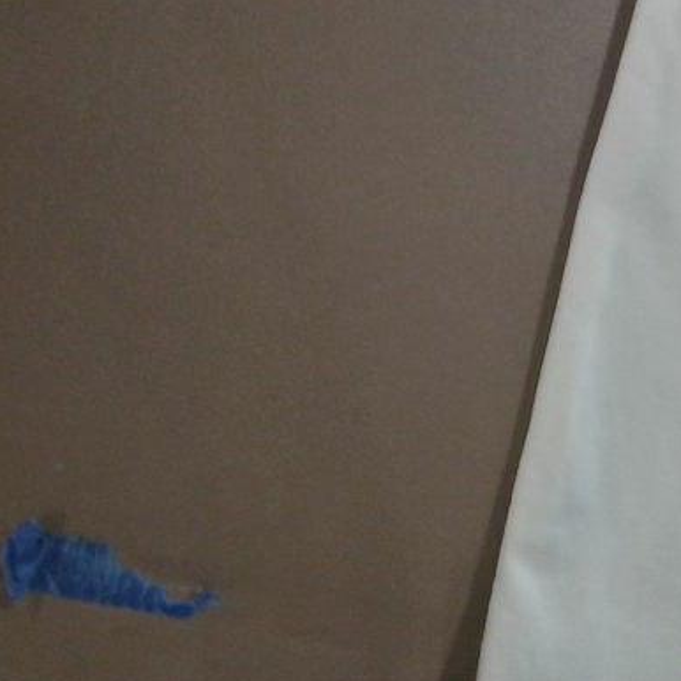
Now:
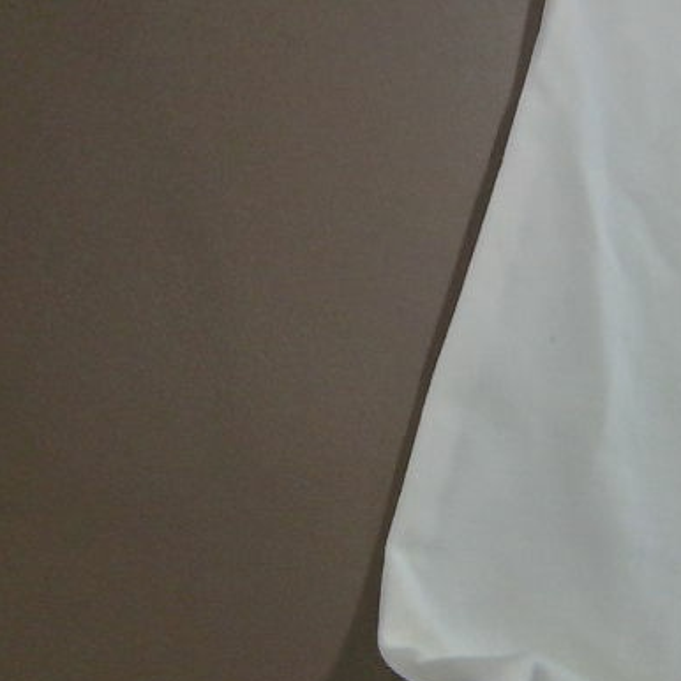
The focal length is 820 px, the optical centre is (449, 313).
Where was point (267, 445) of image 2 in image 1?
[414, 250]
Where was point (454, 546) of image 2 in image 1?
[614, 361]
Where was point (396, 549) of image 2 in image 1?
[553, 363]
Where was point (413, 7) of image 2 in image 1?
out of view
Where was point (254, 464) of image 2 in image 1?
[402, 271]
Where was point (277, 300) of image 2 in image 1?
[418, 93]
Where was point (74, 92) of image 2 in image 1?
out of view
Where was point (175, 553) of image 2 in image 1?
[325, 362]
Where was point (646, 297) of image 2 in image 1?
out of view
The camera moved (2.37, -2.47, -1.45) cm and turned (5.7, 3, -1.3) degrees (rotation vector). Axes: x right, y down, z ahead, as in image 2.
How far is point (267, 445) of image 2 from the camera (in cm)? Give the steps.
Same point in image 1: (414, 250)
Lens distortion: small
With the camera's turn undone = (414, 250) rotated by (-5.7, -3, 1.3) degrees = (371, 330)
Shift in y = 330 − 445 = -115 px
Pixels from centre = 330 − 313 = 17 px
Depth = (focal length × move down − pixels from centre × move ahead) / shift = (820 × (-2.47) − 17 × (-1.45)) / (-115) = (-2025.4 − (-24.65)) / (-115) = -2000.75 / (-115) = 17.4 cm
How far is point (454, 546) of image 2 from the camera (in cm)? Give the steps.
Same point in image 1: (614, 361)
Lens distortion: small
With the camera's turn undone = (614, 361) rotated by (-5.7, -3, 1.3) degrees = (569, 446)
Shift in x = 569 − 454 = 115 px
Pixels from centre = 569 − 449 = 120 px
Depth = (focal length × move right − pixels from centre × move ahead) / shift = (820 × 2.37 − 120 × (-1.45)) / 115 = (1943.4 − (-174)) / 115 = 2117.4 / 115 = 18.4 cm
